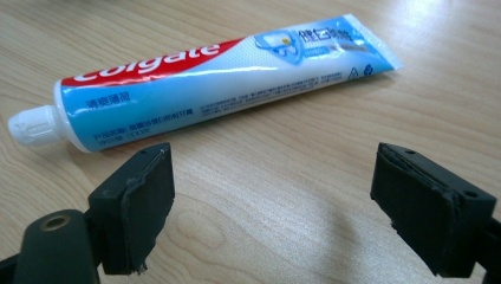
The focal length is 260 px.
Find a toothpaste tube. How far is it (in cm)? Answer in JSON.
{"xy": [125, 103], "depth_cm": 11.7}
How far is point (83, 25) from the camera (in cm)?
20.1
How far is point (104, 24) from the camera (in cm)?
20.1
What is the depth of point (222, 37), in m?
0.191
